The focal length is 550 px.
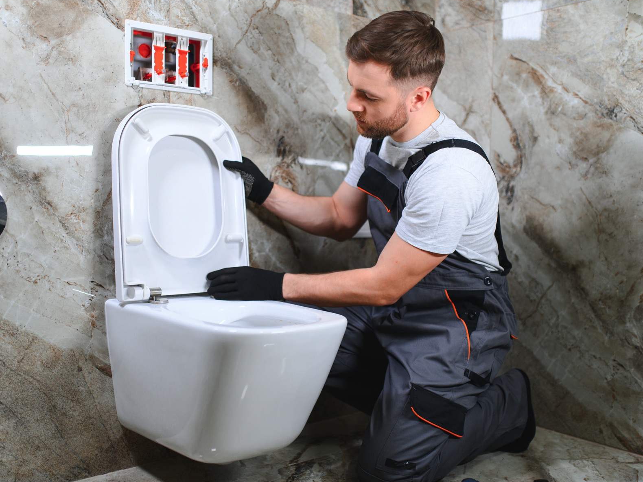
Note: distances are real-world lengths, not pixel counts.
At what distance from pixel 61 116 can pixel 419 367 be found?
963mm

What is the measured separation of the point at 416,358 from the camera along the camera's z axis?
1265 millimetres

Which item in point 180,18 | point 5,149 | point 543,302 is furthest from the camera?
point 543,302

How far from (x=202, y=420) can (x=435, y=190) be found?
25.8 inches

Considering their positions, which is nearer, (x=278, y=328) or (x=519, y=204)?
(x=278, y=328)

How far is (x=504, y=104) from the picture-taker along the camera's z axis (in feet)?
5.79

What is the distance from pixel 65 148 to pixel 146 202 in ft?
0.73

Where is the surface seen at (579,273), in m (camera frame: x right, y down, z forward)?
(0.74, 0.09, 1.60)

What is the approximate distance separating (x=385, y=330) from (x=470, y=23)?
3.57 feet

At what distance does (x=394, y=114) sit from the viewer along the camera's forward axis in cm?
127

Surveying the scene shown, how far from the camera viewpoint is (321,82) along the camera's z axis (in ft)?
5.26

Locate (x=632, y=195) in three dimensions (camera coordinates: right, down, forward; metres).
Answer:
(0.82, -0.12, 1.48)

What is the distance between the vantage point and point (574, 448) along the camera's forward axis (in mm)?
1549

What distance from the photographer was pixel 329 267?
167 cm

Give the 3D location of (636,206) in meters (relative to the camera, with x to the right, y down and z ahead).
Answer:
(0.83, -0.09, 1.48)

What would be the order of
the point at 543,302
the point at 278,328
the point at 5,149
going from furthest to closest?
the point at 543,302 → the point at 5,149 → the point at 278,328

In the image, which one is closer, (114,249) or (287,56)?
(114,249)

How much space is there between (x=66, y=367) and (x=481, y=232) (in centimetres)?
99

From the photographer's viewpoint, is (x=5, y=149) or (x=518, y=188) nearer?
(x=5, y=149)

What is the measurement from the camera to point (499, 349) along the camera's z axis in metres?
1.35

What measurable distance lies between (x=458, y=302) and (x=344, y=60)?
807 millimetres

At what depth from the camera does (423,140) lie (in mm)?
1318

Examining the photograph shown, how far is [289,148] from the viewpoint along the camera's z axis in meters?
1.55
